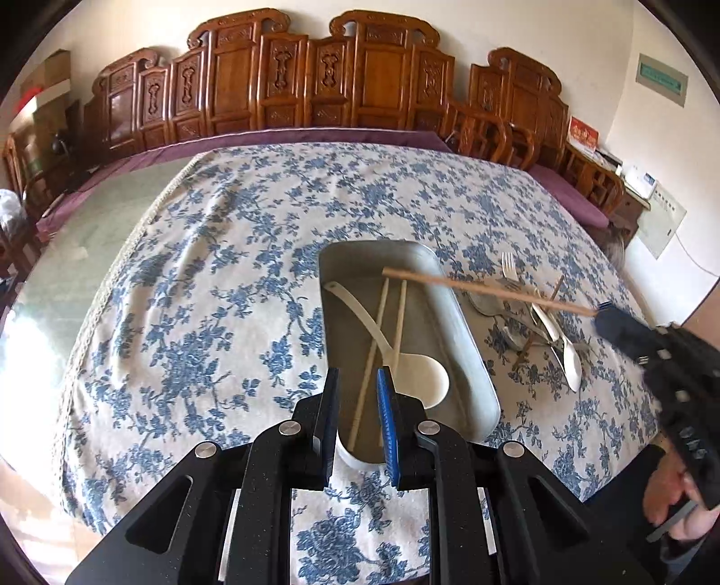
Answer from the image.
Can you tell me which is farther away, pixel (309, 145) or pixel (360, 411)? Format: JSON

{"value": "pixel (309, 145)"}

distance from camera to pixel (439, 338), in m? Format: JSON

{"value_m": 0.279}

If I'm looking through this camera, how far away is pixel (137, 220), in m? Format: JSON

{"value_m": 0.375}

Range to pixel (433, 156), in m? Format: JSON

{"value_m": 0.629}

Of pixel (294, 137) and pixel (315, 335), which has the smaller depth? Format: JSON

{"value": "pixel (315, 335)"}

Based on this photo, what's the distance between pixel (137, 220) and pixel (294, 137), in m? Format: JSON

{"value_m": 0.808}

